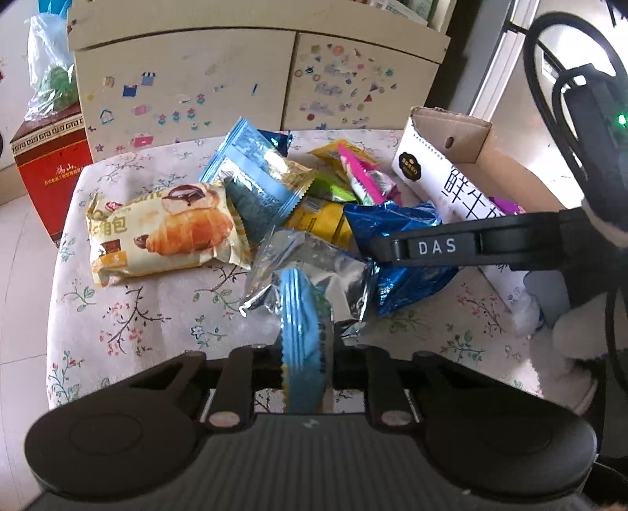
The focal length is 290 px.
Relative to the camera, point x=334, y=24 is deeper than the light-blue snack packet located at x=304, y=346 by 18.8 cm.
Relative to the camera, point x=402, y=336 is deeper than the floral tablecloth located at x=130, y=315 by 2.9 cm.
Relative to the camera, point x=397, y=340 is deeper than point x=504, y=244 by 9.7 cm.
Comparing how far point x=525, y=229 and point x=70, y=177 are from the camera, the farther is point x=70, y=177.
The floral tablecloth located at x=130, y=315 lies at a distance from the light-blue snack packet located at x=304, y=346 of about 14.5 cm.
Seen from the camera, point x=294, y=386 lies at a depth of 8.6 cm.
